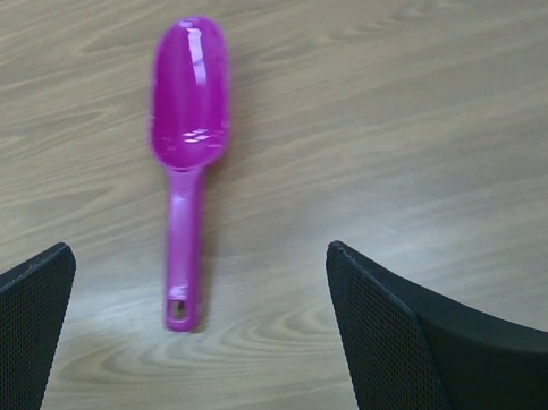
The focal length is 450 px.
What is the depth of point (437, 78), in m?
0.337
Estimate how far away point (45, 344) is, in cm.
12.7
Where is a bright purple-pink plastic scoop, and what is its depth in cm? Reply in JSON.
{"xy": [191, 83], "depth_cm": 33.8}
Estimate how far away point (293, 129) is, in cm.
34.9
